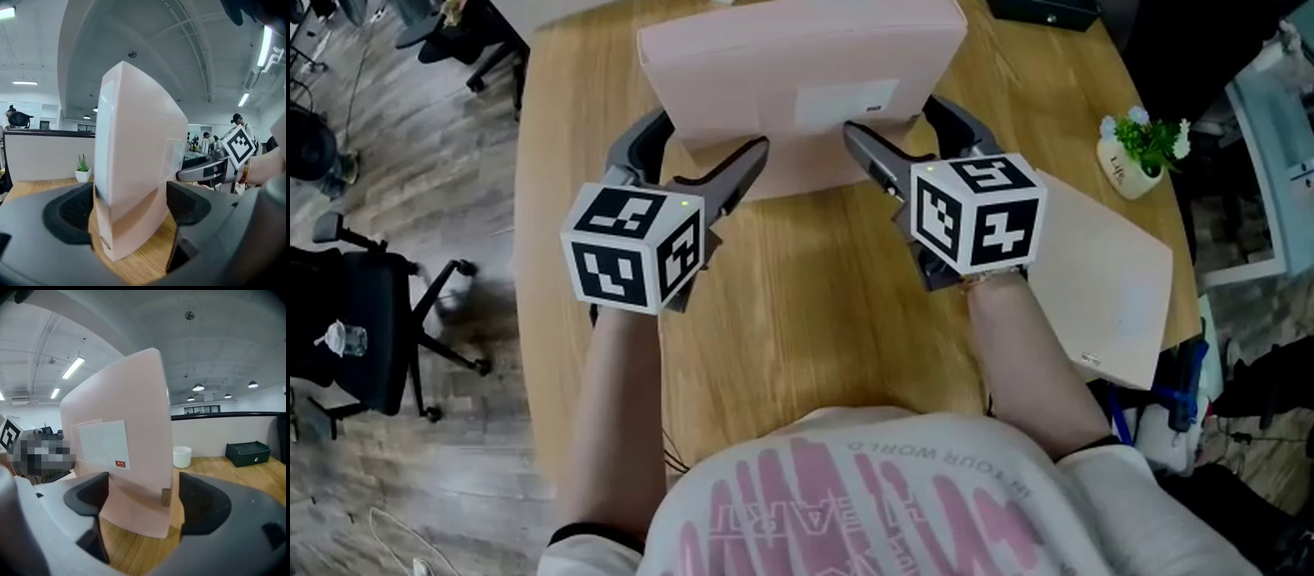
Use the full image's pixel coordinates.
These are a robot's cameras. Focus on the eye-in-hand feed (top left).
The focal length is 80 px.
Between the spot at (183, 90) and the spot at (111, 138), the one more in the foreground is the spot at (111, 138).
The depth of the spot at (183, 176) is 158 millimeters.
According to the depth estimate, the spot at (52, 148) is 269 millimeters from the camera.
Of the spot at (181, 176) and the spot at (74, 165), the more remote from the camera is the spot at (74, 165).
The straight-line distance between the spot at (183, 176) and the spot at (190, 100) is 5623 millimeters.
